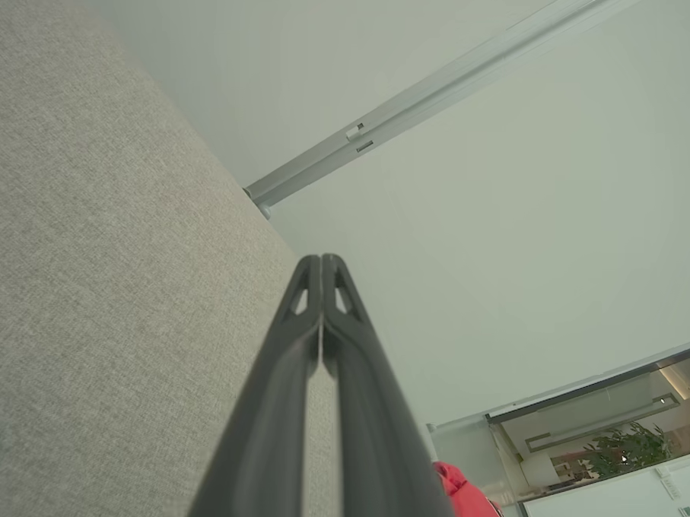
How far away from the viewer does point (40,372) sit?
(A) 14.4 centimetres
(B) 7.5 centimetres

A

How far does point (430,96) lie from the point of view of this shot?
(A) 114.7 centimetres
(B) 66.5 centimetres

B

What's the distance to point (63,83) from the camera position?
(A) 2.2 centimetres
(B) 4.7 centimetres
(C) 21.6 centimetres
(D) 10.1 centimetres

C

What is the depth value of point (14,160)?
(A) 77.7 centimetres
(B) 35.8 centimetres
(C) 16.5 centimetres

C

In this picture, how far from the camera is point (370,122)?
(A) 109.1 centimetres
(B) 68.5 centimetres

B

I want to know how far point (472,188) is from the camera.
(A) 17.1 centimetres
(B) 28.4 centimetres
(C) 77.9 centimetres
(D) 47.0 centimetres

C

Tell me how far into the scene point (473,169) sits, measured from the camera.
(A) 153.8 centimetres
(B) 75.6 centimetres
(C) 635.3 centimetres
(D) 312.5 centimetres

B

